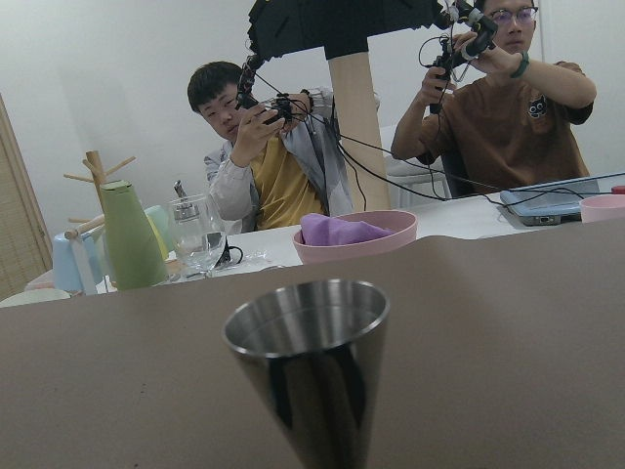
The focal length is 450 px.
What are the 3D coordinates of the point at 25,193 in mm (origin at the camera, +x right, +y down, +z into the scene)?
(-1124, -169, 1772)

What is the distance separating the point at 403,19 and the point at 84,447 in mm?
1019

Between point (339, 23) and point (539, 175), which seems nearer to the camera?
point (339, 23)

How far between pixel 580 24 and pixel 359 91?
1741mm

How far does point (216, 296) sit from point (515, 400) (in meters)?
0.331

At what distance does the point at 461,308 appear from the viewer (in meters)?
0.366

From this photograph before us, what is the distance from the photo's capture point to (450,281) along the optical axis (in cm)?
41.9

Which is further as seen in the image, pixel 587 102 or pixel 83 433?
pixel 587 102

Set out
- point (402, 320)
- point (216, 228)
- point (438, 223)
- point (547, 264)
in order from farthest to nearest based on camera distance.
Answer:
point (438, 223)
point (216, 228)
point (547, 264)
point (402, 320)

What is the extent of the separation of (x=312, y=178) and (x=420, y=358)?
4.141 feet

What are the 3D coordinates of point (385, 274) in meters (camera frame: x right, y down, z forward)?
(0.075, 0.038, 0.469)

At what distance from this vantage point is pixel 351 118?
107.5 cm

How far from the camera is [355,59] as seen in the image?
104.0 cm

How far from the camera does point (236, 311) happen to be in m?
0.140

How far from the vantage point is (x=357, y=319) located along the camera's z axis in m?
0.145

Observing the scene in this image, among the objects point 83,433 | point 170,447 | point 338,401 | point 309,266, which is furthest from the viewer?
point 309,266

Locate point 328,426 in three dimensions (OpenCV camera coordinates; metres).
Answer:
(0.004, 0.051, 0.122)

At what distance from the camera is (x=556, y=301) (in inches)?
13.69

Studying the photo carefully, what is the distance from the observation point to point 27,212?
1.764 meters

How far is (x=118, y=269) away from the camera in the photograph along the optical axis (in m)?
0.631

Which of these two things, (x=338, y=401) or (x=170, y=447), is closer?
(x=338, y=401)

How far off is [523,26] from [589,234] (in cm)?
103.3

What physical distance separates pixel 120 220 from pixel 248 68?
2.104ft
